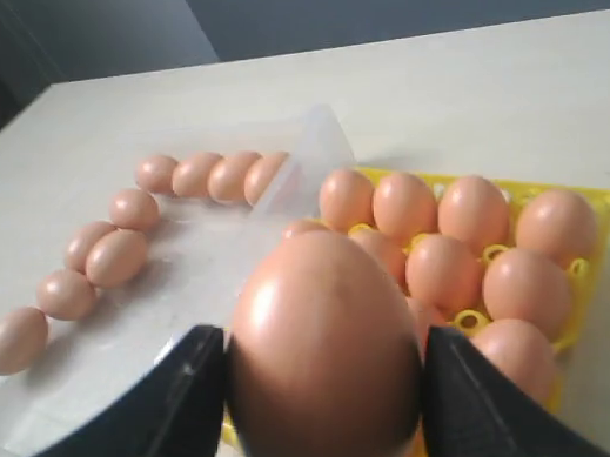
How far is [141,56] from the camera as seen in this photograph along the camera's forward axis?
158.4cm

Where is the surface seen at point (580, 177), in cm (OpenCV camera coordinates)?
(20.1, -3.7, 41.7)

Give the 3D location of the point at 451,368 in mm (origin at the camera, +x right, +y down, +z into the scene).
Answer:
(25, 24, 100)

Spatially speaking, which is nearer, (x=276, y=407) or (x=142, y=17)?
(x=276, y=407)

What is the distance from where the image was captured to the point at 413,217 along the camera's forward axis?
0.372 m

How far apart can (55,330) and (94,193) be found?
13.6 cm

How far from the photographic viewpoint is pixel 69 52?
1.716 metres

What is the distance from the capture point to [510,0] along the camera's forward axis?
0.867 m

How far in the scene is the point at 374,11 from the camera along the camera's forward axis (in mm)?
992

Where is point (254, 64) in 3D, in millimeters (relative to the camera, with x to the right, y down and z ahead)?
(-68, -221, 776)

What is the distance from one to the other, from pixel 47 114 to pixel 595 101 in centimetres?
79.8

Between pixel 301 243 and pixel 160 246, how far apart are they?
45.5 cm

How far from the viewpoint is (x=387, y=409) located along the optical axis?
110 millimetres

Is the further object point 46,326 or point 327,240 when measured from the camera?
point 46,326

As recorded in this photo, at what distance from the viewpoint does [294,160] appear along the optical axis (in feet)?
1.496

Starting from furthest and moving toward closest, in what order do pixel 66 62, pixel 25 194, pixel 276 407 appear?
pixel 66 62, pixel 25 194, pixel 276 407

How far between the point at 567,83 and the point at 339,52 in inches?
11.59

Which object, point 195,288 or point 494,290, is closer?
point 494,290

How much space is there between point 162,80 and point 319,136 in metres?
0.456

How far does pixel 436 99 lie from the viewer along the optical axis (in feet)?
1.822

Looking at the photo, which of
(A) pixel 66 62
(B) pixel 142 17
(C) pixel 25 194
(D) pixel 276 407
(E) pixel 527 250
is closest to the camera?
(D) pixel 276 407

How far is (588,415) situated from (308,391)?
0.840 feet

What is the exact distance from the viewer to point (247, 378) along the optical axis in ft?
0.368
